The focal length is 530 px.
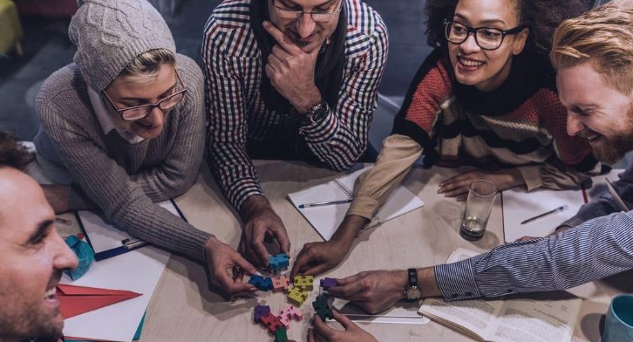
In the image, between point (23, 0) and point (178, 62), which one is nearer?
point (178, 62)

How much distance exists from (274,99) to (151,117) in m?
0.51

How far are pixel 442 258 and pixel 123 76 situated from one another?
108 cm

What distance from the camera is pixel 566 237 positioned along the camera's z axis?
1462 millimetres

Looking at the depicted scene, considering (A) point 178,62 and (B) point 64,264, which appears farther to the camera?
(A) point 178,62

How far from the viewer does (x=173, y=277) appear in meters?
1.57

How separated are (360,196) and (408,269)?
1.05 ft

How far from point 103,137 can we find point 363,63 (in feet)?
2.99

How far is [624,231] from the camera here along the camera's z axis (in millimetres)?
1377

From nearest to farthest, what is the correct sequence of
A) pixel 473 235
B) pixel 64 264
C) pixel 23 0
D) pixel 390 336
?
pixel 64 264 → pixel 390 336 → pixel 473 235 → pixel 23 0

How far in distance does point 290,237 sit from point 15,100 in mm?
3101

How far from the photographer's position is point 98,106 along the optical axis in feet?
5.31

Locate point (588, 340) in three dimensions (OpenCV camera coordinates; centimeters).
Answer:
(72, 45, 140)

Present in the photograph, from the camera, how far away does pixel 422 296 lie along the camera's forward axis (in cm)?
151

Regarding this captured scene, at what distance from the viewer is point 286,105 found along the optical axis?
6.51 ft

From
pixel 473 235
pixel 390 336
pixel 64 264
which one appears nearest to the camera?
pixel 64 264

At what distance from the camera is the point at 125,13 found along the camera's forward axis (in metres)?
1.47

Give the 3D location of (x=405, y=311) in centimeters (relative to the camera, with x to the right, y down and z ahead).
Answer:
(25, 39, 149)

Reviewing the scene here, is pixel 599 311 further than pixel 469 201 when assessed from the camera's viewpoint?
No

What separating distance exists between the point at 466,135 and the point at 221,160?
910 mm

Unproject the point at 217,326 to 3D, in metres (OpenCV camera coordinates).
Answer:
(-0.26, 0.42, 1.43)

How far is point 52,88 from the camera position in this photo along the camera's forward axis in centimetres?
163

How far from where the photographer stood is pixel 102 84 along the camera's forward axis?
4.92 ft
